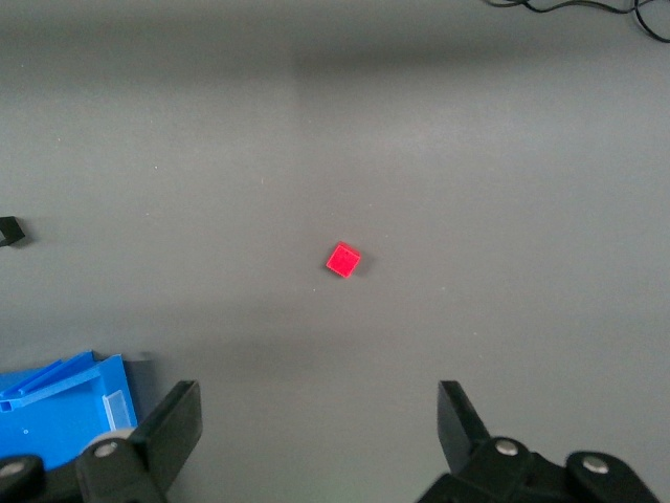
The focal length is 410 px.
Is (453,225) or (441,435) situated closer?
(441,435)

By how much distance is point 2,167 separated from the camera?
59.8 cm

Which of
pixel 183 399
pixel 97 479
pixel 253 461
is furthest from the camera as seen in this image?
pixel 253 461

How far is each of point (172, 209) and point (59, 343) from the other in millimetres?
293

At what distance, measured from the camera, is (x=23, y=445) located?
0.659m

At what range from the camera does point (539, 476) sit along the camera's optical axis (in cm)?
9.8

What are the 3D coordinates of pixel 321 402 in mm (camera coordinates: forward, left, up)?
(642, 25, -238)

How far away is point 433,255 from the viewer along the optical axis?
0.596 m

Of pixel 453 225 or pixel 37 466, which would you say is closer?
pixel 37 466

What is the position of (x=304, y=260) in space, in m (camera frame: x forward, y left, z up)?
(0.604, 0.050, -0.011)

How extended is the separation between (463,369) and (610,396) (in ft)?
0.768

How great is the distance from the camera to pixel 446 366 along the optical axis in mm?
623

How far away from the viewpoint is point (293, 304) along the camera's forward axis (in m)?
0.616

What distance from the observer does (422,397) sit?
633mm

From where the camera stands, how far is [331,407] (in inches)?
25.28

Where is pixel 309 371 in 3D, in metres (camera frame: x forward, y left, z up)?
(0.634, 0.044, -0.185)

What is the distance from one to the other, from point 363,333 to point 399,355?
0.065 m

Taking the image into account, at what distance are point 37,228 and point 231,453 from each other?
46.7 centimetres

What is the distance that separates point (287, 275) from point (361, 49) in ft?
1.098

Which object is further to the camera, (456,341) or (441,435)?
(456,341)

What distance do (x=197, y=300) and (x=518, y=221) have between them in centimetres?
49.3

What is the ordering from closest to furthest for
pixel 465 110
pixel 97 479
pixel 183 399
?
pixel 97 479 < pixel 183 399 < pixel 465 110

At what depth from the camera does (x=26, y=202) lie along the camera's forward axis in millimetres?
606
